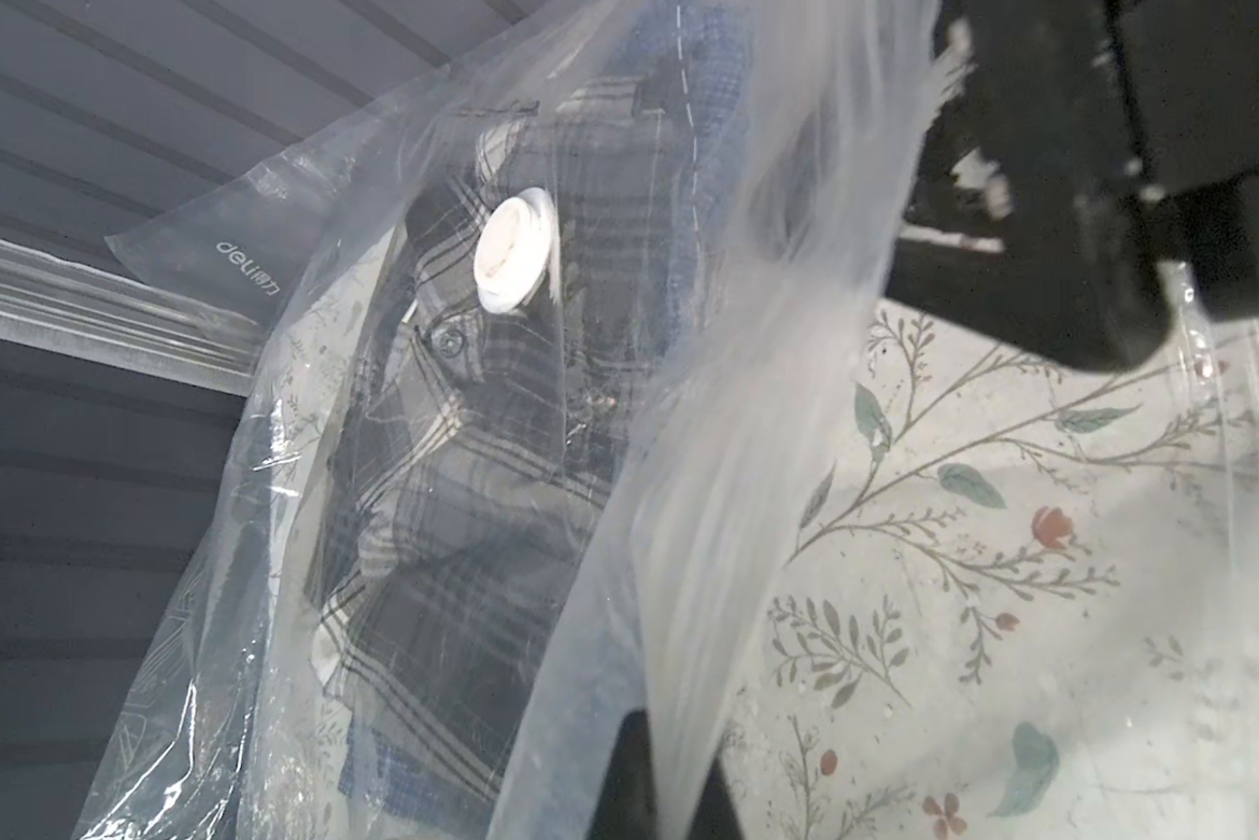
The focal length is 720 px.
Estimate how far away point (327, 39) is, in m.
0.450
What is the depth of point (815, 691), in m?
0.253
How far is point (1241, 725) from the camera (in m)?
0.186
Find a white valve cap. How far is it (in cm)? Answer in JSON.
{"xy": [520, 237], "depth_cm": 31.6}
